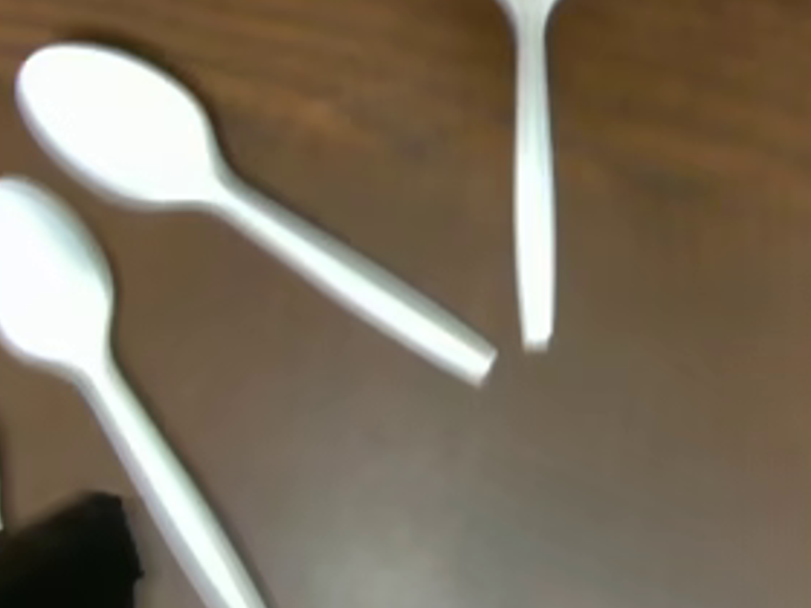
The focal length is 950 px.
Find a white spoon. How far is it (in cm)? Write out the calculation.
Position in the image: (114, 114)
Edges: (21, 68), (453, 316)
Apparent size = √((453 − 21)² + (316 − 68)²) = 498 px
Physical size ≈ 15.3 cm
Depth = focal length × physical size ÷ apparent size = 950 × 15.3 ÷ 498 = 29.2 cm
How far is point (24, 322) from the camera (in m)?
0.293
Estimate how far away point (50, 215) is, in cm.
29.5
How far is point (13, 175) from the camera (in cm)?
29.8
